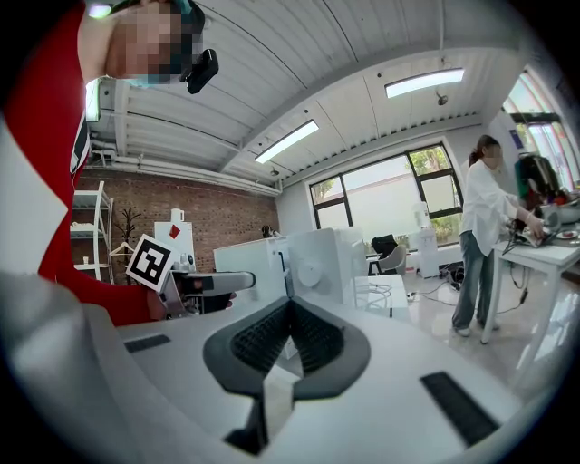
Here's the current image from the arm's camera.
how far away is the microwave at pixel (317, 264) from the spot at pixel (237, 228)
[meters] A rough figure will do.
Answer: Approximately 3.1 m.
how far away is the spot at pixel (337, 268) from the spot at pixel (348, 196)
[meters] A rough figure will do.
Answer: Approximately 3.4 m.
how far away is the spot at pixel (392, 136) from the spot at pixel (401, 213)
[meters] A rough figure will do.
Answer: Approximately 1.7 m.
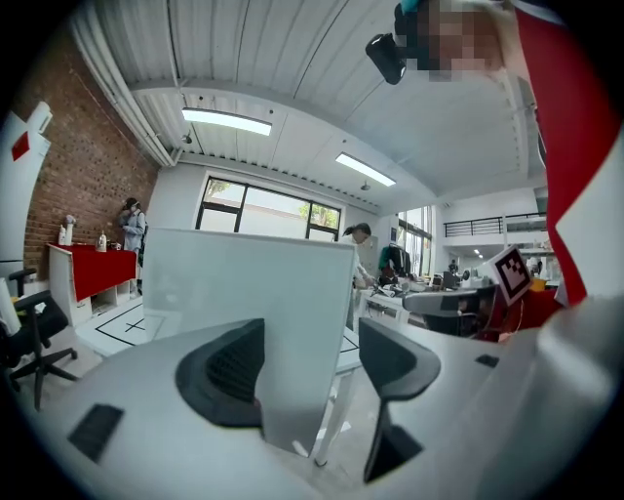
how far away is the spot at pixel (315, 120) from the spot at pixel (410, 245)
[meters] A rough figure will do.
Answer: Approximately 5.8 m.
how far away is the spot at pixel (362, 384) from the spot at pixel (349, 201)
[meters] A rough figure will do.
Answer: Approximately 4.1 m.
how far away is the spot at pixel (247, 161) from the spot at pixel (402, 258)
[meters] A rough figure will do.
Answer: Approximately 5.0 m.
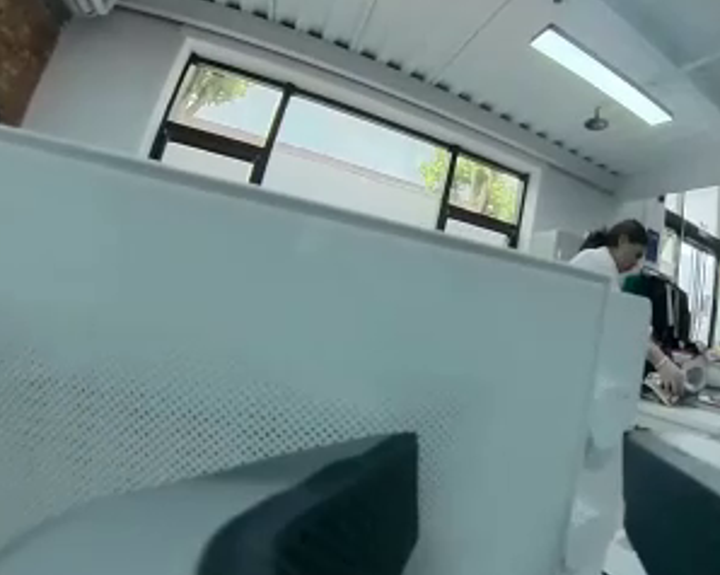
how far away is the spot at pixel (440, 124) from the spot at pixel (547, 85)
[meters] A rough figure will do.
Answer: Approximately 1.1 m.
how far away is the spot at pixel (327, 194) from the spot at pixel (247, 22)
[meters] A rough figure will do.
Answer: Approximately 1.6 m.
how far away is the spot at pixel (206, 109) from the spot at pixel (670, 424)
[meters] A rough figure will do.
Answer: Approximately 3.7 m.
